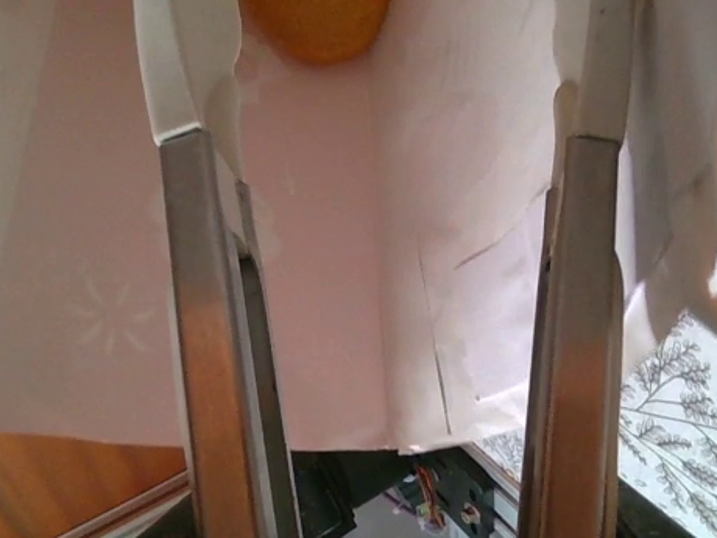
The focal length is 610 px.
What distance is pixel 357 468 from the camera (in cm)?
42.1

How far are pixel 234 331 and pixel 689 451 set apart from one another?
222 millimetres

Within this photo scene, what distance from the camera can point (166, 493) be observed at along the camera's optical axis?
763 millimetres

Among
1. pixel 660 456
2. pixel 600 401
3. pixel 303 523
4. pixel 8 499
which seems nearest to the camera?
pixel 600 401

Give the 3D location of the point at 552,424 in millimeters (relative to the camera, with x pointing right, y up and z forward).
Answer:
(24, -19, 73)

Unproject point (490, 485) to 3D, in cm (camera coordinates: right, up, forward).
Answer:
(8.6, -14.1, 38.6)

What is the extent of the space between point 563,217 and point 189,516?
2.49 inches

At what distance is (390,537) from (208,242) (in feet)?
2.033

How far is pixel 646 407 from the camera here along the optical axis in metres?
0.244

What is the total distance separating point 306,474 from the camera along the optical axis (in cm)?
39.2

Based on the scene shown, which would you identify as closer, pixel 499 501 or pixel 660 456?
pixel 660 456

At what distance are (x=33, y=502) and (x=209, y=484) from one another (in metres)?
0.736

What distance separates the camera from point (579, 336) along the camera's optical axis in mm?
75

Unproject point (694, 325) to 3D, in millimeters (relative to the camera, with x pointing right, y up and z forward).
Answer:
(121, -20, 209)

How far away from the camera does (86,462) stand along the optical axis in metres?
0.704

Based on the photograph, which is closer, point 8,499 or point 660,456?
point 660,456

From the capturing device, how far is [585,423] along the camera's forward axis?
0.237 ft

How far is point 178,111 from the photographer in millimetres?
87

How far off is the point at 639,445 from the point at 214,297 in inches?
9.32

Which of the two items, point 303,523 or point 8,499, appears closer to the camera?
point 303,523

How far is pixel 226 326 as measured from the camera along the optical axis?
0.080 meters

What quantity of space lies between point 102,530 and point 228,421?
29.93 inches

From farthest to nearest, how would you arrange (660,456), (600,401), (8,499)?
(8,499), (660,456), (600,401)
